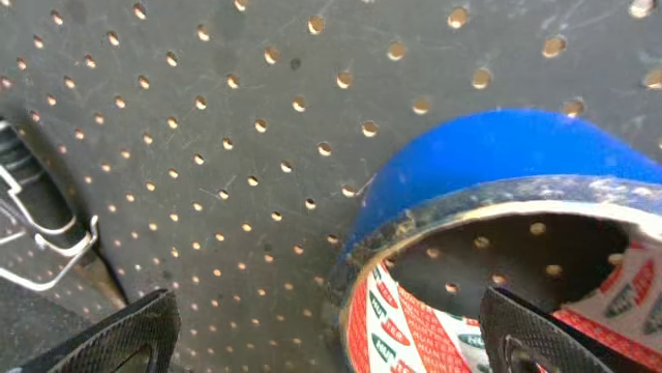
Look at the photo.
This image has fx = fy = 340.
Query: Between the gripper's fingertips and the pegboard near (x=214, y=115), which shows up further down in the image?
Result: The gripper's fingertips
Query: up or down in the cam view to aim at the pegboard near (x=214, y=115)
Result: Up
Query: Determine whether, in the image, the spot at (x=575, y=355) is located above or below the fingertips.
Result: Below
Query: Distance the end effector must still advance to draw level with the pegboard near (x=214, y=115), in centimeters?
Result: 5.6 centimeters
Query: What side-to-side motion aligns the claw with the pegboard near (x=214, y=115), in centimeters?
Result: Left by 4.6 centimeters
